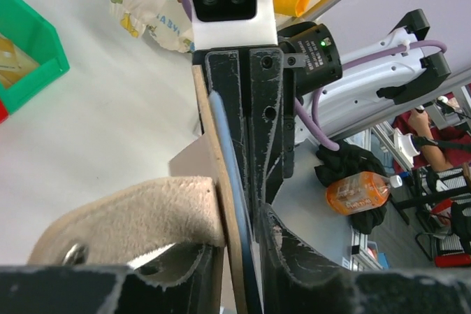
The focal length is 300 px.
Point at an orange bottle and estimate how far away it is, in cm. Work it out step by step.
Pixel: (358, 192)
Endpoints: (328, 203), (400, 179)
Size in the image = sqrt((400 - 328)^2 + (203 - 179)^2) = 76 px
Real size: about 20.4 cm
Depth = focal length * real size / size in the image = 300 * 20.4 / 76 = 80.5 cm
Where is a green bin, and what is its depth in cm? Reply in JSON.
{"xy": [8, 14], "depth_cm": 41.3}
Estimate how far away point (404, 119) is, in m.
1.67
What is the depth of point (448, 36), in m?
0.69
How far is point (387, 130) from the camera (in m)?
1.49
